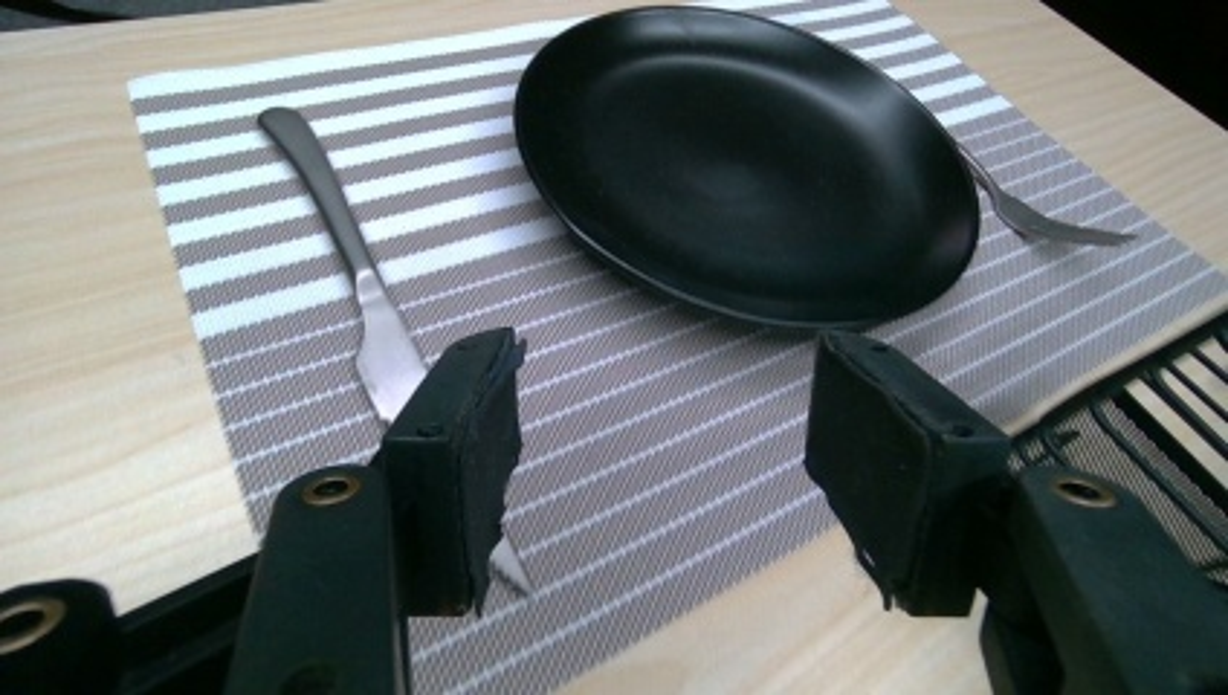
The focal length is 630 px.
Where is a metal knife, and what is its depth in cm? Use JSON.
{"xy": [346, 247], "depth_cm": 24.0}
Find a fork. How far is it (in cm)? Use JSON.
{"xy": [1035, 218], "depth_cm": 31.8}
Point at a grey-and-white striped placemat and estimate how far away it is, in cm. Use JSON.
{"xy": [650, 421], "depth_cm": 22.3}
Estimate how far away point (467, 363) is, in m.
0.092
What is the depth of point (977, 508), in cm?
7.2
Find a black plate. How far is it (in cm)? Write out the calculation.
Location: (748, 160)
Edge pixels: (517, 101), (976, 232)
Size in pixels = √((976 - 517)² + (232 - 101)²) = 477 px
Real size ≈ 20.5 cm
Distance from the camera = focal length · real size / size in pixels = 630 · 20.5 / 477 = 27.1 cm
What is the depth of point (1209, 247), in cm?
33.1
